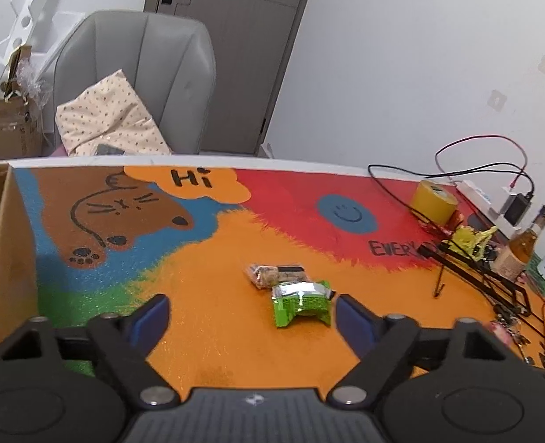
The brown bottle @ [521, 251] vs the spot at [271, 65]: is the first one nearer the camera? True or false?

true

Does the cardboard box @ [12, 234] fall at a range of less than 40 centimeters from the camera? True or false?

true

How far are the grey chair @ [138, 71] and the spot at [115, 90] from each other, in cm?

approximately 10 centimeters

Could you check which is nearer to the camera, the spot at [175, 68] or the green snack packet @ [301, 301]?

the green snack packet @ [301, 301]

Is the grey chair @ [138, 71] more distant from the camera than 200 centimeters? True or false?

false

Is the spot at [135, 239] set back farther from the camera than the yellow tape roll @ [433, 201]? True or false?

false

